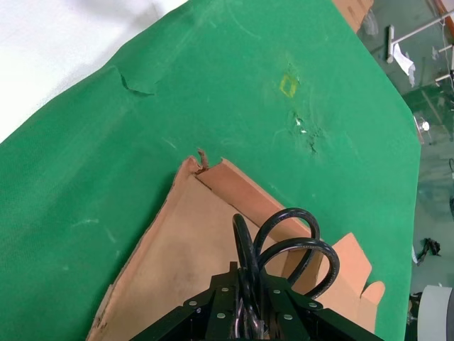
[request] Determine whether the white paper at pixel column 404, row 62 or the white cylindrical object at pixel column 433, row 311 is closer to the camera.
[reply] The white cylindrical object.
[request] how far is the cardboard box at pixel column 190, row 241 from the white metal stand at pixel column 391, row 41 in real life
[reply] 349.5 cm.
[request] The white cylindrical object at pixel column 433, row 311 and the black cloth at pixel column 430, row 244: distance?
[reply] 95.8 cm.
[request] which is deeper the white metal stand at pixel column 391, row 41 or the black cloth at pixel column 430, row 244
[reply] The white metal stand.
